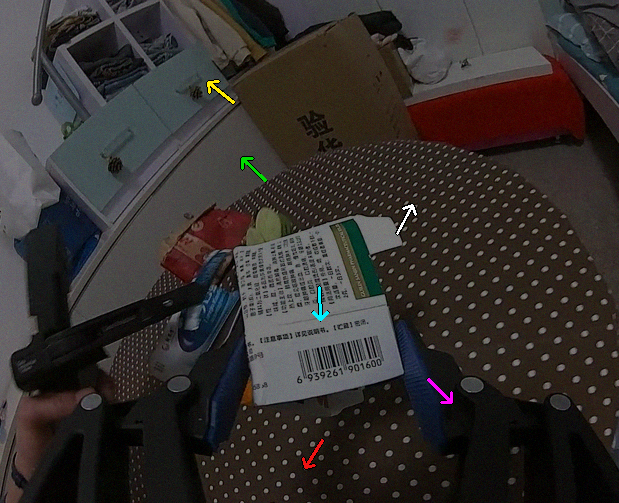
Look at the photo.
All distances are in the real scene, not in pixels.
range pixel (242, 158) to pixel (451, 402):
111.3 centimetres.
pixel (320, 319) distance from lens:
10.7 centimetres.
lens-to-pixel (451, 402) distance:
6.8 centimetres.
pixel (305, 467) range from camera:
16.3 centimetres.
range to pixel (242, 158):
107.9 centimetres.
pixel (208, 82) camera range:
106.2 centimetres.
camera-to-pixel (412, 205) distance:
26.7 centimetres.
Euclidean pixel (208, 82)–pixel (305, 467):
126.4 centimetres.
